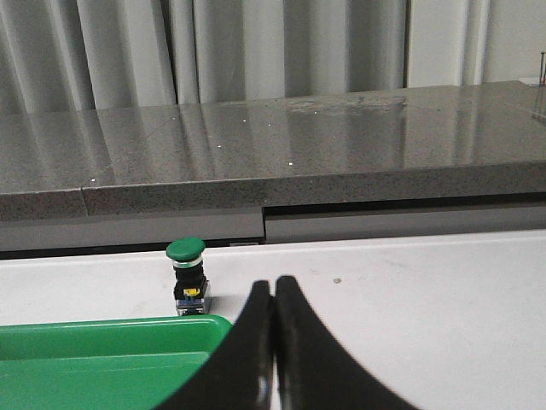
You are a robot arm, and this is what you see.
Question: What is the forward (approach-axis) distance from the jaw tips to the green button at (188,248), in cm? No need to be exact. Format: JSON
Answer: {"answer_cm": 27}

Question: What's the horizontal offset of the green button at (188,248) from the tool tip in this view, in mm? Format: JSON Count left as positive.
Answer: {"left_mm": 85}

